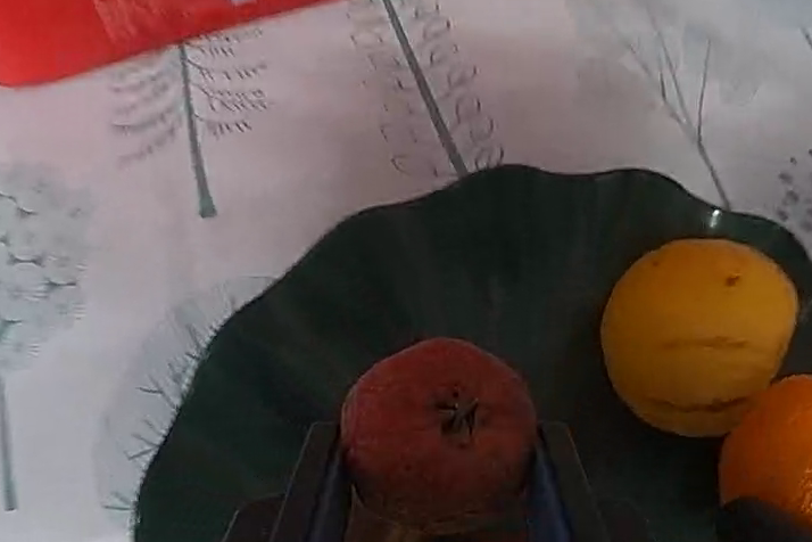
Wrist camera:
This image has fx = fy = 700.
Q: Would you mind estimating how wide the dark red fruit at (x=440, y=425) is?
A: 3.1 centimetres
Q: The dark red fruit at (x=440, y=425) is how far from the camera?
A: 10.5 centimetres
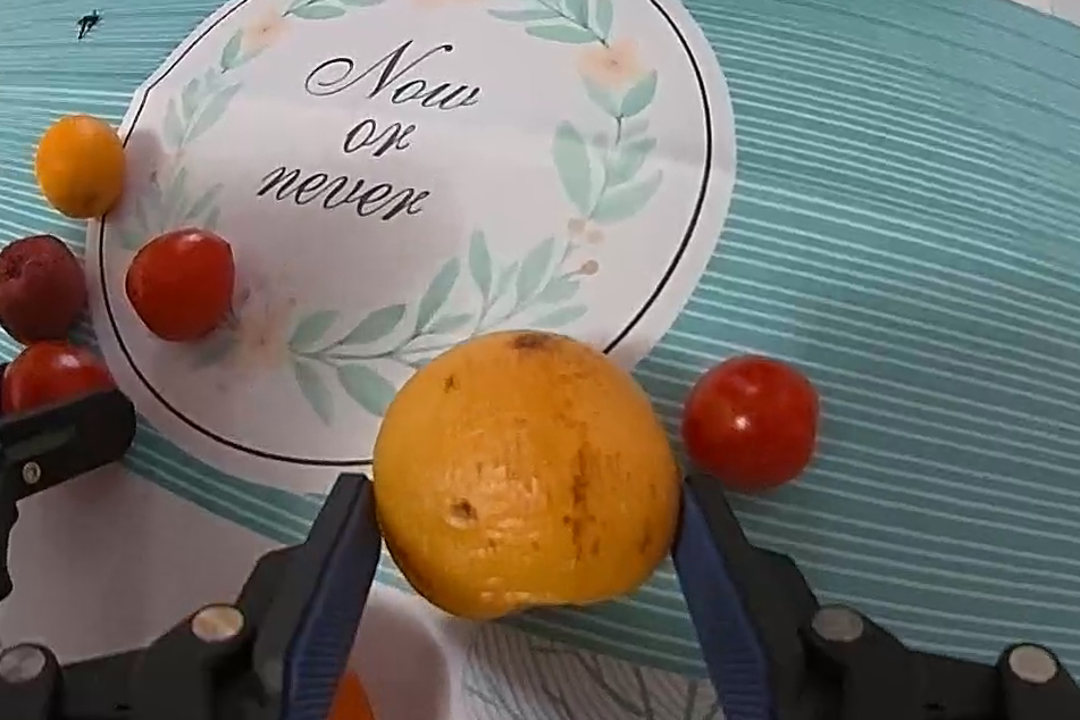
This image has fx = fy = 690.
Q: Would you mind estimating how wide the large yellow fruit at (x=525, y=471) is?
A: 4.9 centimetres
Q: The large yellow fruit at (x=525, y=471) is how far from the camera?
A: 9.9 centimetres
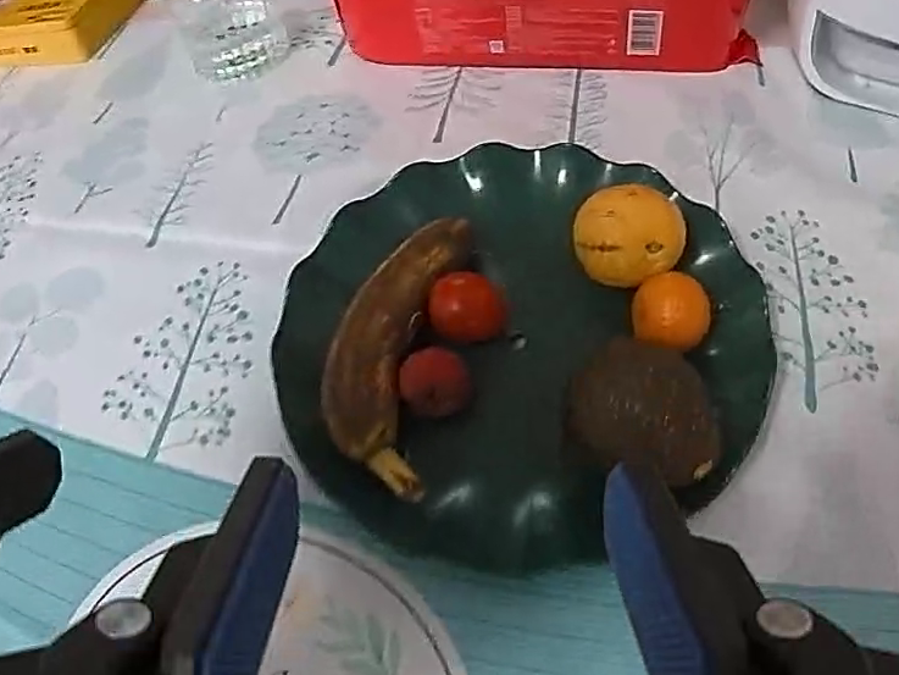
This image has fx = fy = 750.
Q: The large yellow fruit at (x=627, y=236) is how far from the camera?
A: 34.4 centimetres
